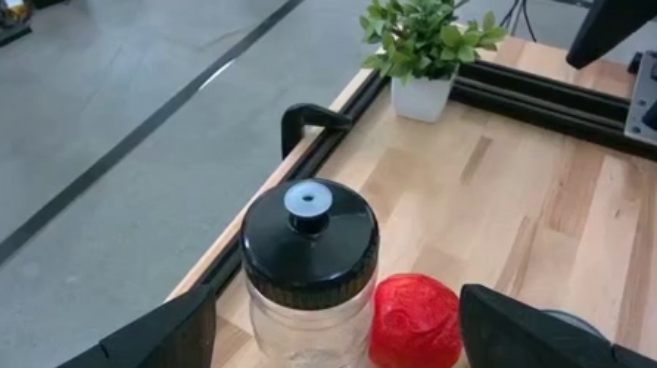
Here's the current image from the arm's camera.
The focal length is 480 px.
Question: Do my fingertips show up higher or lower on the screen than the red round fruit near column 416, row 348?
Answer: higher

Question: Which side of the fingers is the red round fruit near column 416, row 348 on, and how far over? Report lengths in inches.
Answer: 2.9 inches right

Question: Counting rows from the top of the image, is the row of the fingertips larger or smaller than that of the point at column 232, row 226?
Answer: larger

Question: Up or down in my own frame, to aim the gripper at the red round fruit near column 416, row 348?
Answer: down

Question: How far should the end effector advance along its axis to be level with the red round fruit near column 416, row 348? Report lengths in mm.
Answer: approx. 191 millimeters

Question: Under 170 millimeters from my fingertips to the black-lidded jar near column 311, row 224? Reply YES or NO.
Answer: YES

